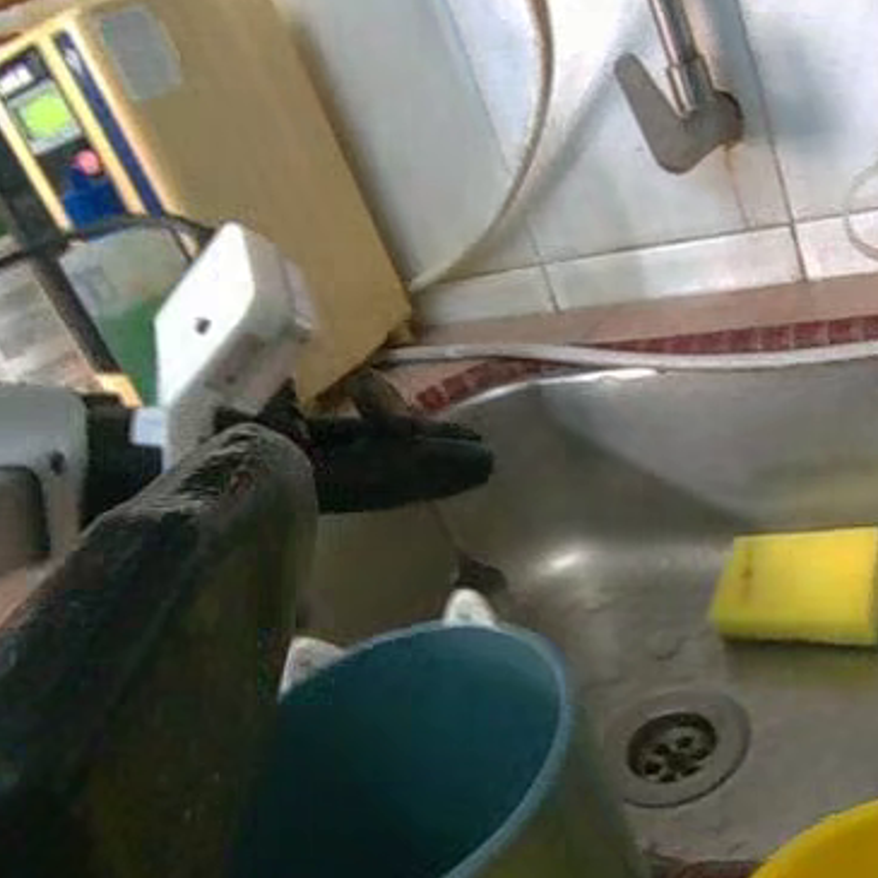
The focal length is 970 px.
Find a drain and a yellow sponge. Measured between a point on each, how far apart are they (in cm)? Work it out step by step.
Drain: pixel (679, 742), depth ≈ 53.3 cm
Yellow sponge: pixel (809, 585), depth ≈ 55.4 cm
Difference across the image ≈ 11.3 cm
Depth difference = 55.4 − 53.3 = 2.1 cm
Distance = √(difference across the image² + depth difference²) = √(11.3² + 2.1²) = 11.5 cm
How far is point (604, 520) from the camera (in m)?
0.667
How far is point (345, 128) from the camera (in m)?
0.736
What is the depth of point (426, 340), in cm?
76.2
